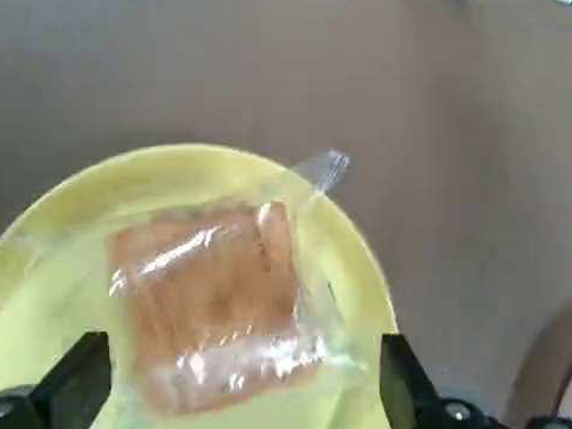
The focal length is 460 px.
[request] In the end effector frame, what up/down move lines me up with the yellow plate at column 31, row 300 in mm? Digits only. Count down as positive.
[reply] -1
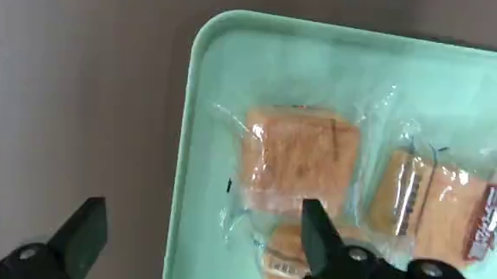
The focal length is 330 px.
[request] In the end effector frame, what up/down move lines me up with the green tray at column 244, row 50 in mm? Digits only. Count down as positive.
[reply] -72
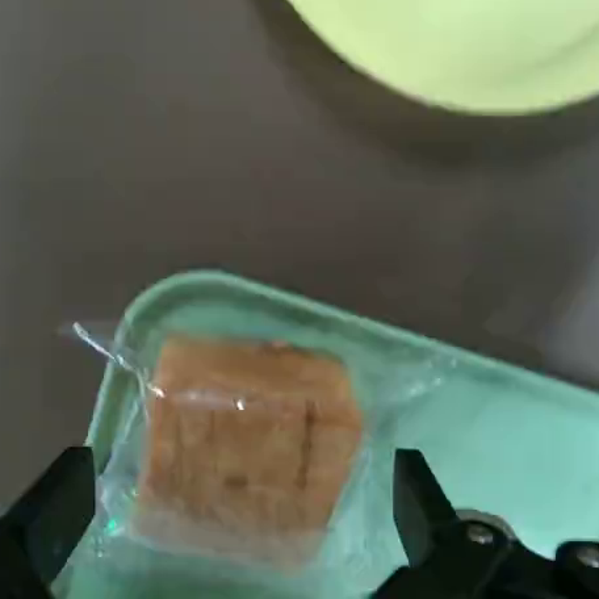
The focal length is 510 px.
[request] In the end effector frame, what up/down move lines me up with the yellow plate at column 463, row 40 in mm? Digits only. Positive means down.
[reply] -135
